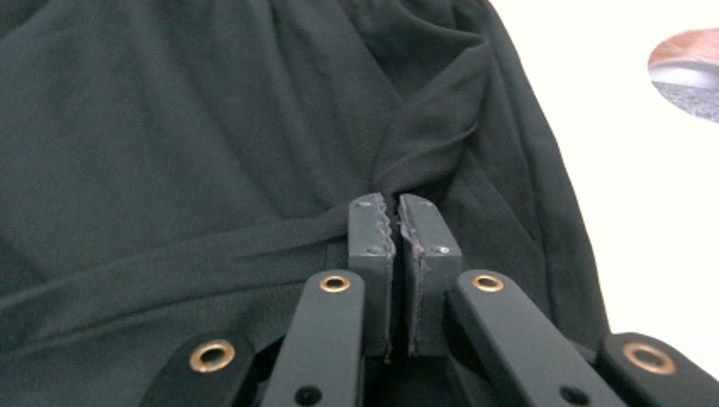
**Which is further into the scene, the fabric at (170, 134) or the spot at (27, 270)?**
The fabric at (170, 134)

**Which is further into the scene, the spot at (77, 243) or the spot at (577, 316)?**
The spot at (77, 243)

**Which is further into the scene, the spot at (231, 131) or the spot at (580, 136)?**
The spot at (231, 131)

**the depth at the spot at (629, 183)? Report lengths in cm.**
~12.4 cm

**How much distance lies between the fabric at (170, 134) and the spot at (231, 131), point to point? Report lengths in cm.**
~2.4 cm

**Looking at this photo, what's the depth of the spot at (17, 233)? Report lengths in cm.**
~12.5 cm

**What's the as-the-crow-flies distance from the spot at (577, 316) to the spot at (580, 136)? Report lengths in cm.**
~7.1 cm

